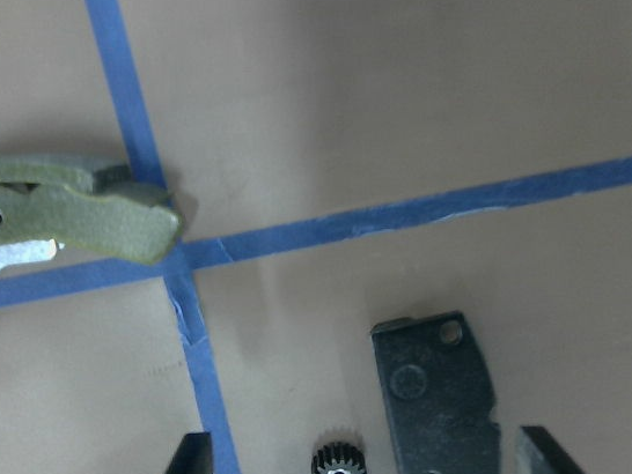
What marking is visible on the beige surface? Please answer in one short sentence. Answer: Blue lines, which look like tape, cross one another on the surface.
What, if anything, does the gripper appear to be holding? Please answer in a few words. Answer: Nothing, as far as can be seen.
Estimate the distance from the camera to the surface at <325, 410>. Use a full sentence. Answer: The distance from the camera to the surface at <325, 410> comes out to 8.1 inches.
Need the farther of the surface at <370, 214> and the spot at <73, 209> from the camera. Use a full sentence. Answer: Between the surface at <370, 214> and the spot at <73, 209>, the greater distance from the camera belongs to the surface at <370, 214>.
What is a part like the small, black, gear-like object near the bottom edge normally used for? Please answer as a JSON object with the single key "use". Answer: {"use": "transmitting rotation between mechanical parts"}
